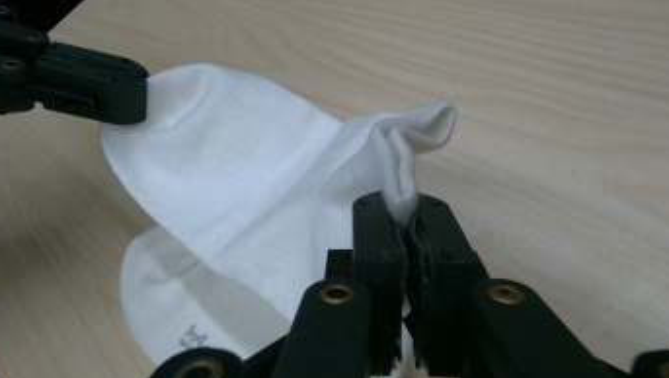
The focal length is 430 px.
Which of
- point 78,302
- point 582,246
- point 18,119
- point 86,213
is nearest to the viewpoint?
point 582,246

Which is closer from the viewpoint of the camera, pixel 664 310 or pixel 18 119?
pixel 664 310

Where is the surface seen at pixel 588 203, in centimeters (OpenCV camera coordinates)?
(10.5, 0.6, 16.8)

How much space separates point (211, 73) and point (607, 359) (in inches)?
7.65

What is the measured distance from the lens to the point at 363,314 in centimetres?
6.4

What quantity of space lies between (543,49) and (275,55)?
16.6 centimetres

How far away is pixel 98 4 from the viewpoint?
42.9cm

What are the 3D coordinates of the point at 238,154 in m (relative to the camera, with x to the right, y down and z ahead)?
(-0.042, -0.015, 0.191)

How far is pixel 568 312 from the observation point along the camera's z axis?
0.496ft

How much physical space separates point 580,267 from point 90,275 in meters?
0.253

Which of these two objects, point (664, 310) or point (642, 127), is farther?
point (642, 127)

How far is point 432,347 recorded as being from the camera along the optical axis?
72 mm

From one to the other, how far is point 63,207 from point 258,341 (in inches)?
7.35

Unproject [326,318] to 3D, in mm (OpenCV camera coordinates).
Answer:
(-1, 20, 64)

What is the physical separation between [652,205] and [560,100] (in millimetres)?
64

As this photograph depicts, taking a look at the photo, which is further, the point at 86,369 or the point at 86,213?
the point at 86,213

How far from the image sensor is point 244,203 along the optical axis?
0.177 meters

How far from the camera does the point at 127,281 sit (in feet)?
0.764

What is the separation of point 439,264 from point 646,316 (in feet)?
0.396

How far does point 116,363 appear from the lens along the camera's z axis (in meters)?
0.214

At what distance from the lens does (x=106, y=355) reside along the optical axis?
218 mm

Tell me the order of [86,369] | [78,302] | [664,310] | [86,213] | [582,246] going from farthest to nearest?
1. [86,213]
2. [78,302]
3. [86,369]
4. [582,246]
5. [664,310]

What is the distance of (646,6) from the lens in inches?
8.07
